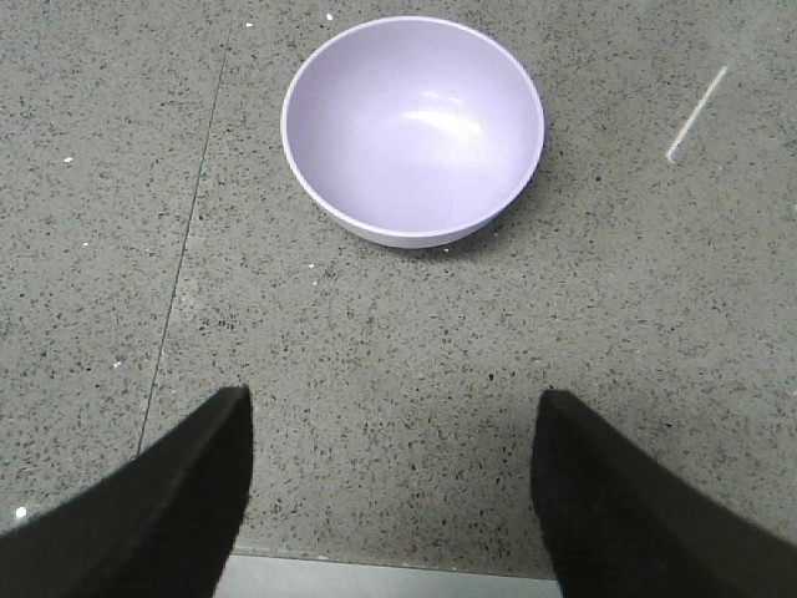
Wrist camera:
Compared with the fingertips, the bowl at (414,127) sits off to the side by 0.012 metres to the right.
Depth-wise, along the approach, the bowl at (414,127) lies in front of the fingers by 0.268 metres.
